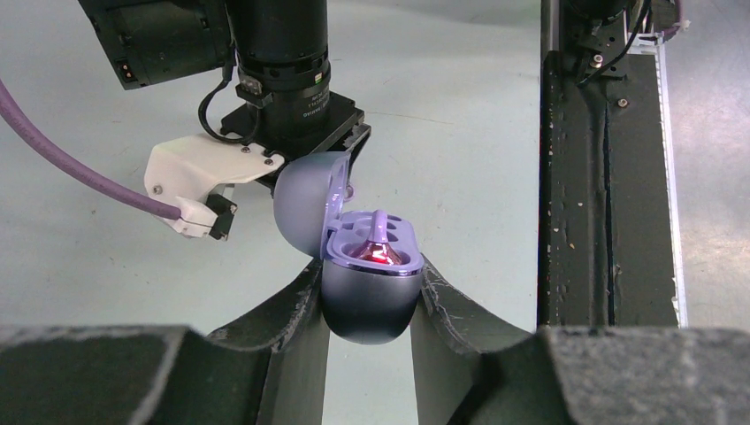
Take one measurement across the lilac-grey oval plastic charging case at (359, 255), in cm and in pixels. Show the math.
Real size ≈ 5.9 cm
Endpoints: (308, 155), (400, 334)
Size in pixels = sqrt((400 - 308)^2 + (334 - 155)^2) = 201 px
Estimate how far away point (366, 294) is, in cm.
10.0
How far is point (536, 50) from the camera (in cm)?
44.3
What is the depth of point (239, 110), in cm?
26.9
